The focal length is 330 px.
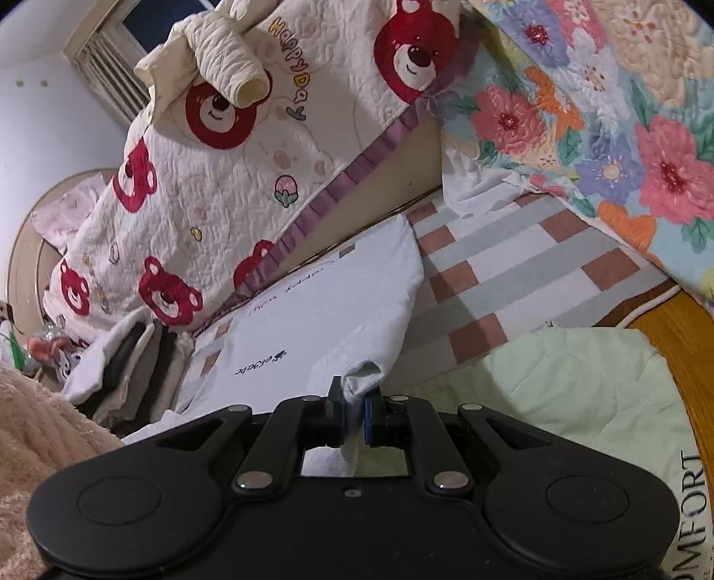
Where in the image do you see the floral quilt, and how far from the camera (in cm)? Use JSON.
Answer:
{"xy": [602, 133], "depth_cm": 36.8}

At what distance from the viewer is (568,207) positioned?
1.453ft

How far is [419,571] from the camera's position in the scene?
3.6cm

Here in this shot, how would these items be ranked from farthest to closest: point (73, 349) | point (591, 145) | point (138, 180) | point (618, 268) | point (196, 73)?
point (73, 349) > point (138, 180) > point (196, 73) > point (591, 145) > point (618, 268)

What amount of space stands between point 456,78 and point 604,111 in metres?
0.317

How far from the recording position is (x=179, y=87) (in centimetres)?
58.5

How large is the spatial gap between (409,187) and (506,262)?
1.251 ft

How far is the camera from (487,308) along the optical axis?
42.3 cm

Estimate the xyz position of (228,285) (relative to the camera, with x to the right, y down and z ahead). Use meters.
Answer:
(-0.365, -0.072, 0.929)

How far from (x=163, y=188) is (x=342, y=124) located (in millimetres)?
507

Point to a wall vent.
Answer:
(106, 75)

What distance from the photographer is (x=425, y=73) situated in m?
0.531

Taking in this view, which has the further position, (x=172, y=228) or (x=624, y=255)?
(x=172, y=228)

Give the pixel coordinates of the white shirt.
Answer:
(312, 312)

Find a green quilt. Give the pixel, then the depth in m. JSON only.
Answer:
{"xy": [557, 379], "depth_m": 0.255}

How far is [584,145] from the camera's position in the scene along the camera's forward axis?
0.420 meters

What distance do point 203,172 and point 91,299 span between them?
74.4 cm

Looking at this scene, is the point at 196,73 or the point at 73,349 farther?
the point at 73,349

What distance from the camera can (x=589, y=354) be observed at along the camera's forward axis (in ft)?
0.819

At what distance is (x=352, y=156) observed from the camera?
0.697 metres

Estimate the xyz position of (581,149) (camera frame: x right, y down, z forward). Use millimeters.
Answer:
(401, -281, 430)
